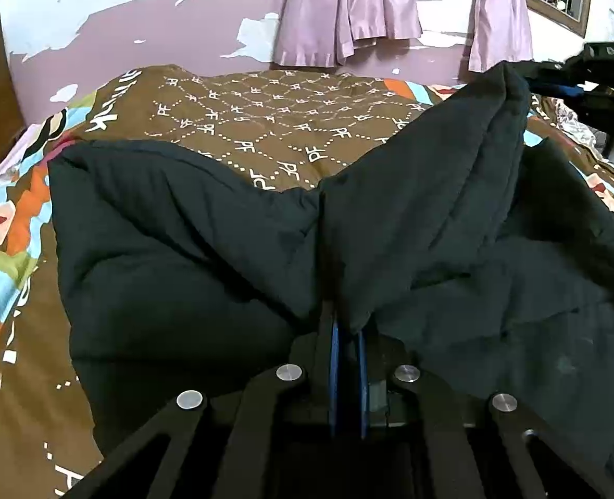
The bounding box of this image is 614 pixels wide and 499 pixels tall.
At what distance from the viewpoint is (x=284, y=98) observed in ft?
2.358

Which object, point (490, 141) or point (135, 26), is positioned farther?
point (135, 26)

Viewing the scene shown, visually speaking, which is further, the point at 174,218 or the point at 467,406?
the point at 174,218

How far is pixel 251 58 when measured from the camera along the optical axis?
888 mm

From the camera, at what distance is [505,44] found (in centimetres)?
88.6

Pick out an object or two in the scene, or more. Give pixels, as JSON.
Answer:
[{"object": "large black padded jacket", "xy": [216, 242]}, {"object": "brown patterned cover", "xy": [279, 111]}]

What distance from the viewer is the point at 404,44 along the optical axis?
3.065ft

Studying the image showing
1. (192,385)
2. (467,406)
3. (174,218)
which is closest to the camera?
(467,406)

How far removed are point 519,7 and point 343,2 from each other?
0.784m

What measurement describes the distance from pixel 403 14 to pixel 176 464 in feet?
3.796

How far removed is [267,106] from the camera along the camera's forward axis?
67.8 centimetres

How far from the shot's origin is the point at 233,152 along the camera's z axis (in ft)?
1.288

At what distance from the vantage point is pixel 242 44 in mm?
849

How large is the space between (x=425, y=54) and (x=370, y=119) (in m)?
0.780

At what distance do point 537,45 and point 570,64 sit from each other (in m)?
1.434

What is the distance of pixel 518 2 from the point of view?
2.505ft

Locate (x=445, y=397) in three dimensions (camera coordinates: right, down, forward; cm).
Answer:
(3.1, 3.6, 6.4)

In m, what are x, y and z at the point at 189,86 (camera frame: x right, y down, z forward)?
(-0.274, -0.356, 0.615)
